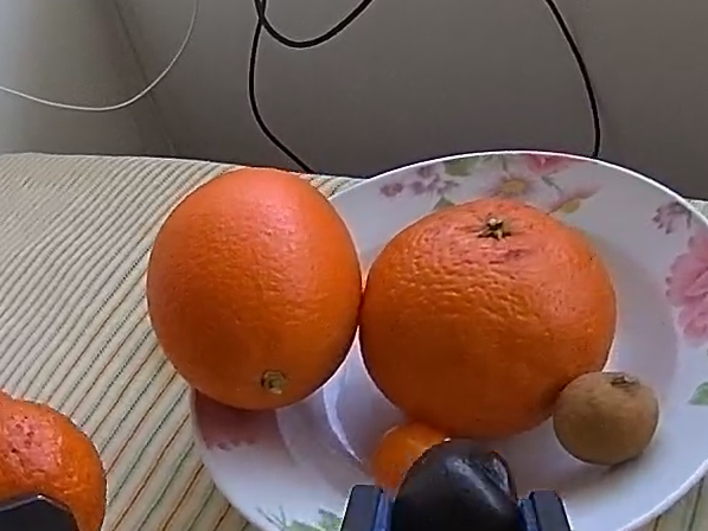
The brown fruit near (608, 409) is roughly 2.7 centimetres across.
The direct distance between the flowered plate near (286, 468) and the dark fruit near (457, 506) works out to 11.0 centimetres.
